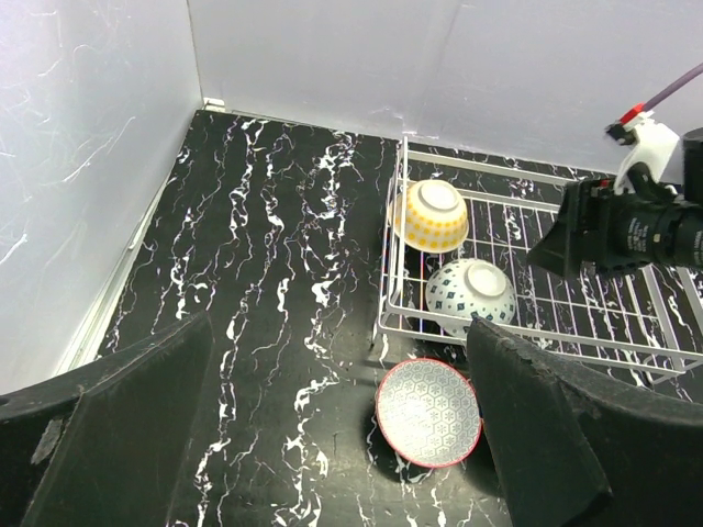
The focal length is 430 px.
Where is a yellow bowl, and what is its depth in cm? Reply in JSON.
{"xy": [435, 213], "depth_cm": 57.5}
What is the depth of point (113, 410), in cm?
8.6
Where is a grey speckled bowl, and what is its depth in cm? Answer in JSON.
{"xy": [428, 417], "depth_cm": 49.0}
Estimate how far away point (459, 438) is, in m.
0.464
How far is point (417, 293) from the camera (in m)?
0.613
